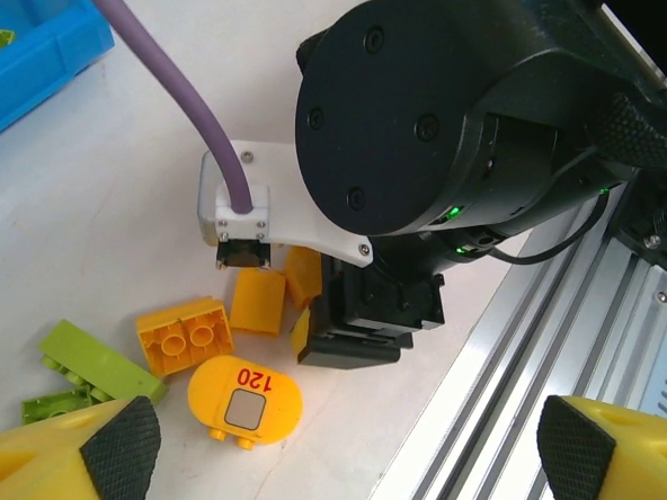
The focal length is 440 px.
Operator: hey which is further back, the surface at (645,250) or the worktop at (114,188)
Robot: The surface at (645,250)
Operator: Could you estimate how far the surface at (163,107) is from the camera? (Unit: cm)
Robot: 34.5 cm
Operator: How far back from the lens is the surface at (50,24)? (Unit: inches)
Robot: 11.2 in
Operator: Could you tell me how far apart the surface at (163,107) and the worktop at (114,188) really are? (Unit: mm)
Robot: 80 mm
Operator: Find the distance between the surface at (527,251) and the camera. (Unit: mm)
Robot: 364 mm
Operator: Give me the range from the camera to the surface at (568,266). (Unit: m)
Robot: 0.367 m
